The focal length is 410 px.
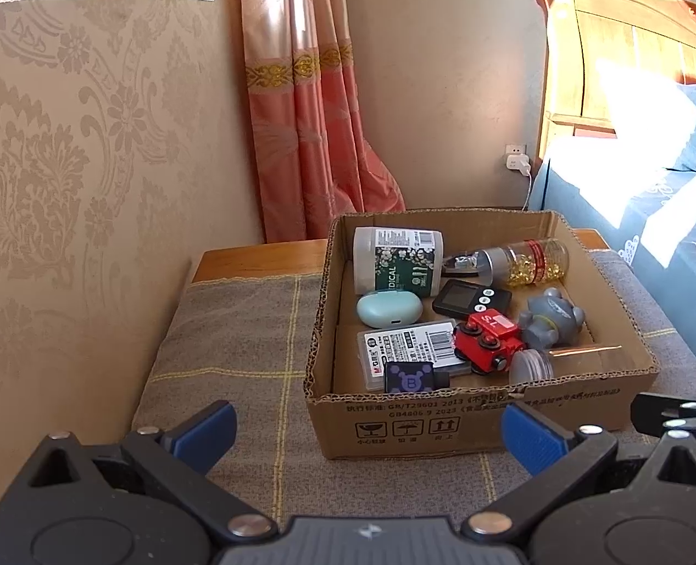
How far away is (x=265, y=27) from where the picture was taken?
0.69m

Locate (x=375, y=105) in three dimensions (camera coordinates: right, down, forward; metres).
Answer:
(0.090, -0.621, 1.335)

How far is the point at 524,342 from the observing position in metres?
0.30

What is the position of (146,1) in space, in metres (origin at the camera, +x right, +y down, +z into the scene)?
(-0.241, -0.335, 0.356)

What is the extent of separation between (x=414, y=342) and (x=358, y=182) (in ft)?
2.94

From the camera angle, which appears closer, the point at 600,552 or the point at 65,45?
the point at 600,552

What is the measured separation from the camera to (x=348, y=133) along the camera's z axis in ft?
3.45

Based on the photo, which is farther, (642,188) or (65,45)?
(642,188)

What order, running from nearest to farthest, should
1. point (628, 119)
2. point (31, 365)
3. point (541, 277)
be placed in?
1. point (31, 365)
2. point (541, 277)
3. point (628, 119)

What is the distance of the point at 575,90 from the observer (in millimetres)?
1119

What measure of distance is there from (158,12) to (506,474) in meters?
0.61

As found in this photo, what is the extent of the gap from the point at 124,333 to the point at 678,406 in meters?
0.41

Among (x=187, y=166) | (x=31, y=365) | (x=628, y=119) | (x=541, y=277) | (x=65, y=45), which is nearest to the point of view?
(x=31, y=365)

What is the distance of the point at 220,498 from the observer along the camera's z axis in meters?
0.07

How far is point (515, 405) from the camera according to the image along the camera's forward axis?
0.12 meters

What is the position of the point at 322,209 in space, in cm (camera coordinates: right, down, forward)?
(-6.3, -17.6, 97.5)

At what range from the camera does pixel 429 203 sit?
156.6 centimetres

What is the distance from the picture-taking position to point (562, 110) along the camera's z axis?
3.841ft

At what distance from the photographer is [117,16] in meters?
0.30

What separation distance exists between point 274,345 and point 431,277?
0.16 m

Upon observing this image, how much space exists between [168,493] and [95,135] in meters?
0.35

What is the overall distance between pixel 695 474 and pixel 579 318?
0.28m

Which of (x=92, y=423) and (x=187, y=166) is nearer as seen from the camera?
(x=92, y=423)
